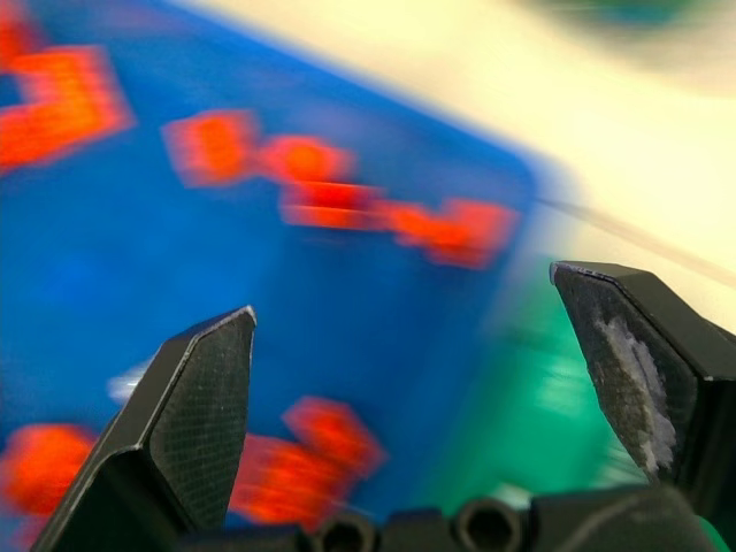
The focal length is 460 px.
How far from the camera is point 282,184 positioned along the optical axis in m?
0.240

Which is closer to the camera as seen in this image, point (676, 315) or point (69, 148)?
point (676, 315)

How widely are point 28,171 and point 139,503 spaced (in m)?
0.240

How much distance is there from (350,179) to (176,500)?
0.196 metres

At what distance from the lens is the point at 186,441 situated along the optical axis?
69 mm

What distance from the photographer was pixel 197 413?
2.89 inches

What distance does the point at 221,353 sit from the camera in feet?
0.283

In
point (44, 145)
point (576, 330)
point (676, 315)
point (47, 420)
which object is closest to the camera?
point (676, 315)

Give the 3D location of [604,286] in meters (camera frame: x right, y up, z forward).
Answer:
(0.043, -0.002, 0.080)

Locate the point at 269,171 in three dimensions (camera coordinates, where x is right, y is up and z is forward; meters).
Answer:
(-0.050, 0.056, 0.242)

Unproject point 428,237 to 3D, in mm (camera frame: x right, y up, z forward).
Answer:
(33, 20, 233)

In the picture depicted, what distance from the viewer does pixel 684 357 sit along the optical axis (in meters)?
0.062

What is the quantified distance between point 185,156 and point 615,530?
250 millimetres

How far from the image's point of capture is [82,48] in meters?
0.259

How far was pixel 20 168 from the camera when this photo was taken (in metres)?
0.233

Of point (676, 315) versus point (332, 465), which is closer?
point (676, 315)

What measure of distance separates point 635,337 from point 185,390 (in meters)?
0.072

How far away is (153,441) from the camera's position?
6.1 cm

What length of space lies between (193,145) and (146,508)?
0.218 metres

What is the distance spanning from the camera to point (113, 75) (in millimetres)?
257

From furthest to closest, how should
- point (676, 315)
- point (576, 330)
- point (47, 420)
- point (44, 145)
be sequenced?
1. point (44, 145)
2. point (47, 420)
3. point (576, 330)
4. point (676, 315)

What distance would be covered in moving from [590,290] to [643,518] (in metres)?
0.050

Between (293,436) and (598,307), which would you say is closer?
(598,307)
